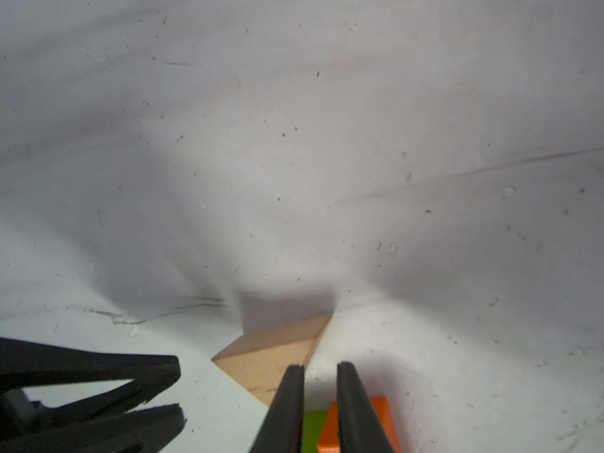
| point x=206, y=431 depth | 17.3 centimetres |
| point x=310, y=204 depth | 14.3 centimetres |
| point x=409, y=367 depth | 12.9 centimetres |
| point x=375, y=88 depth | 12.9 centimetres |
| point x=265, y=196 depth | 15.2 centimetres |
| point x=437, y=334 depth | 12.4 centimetres |
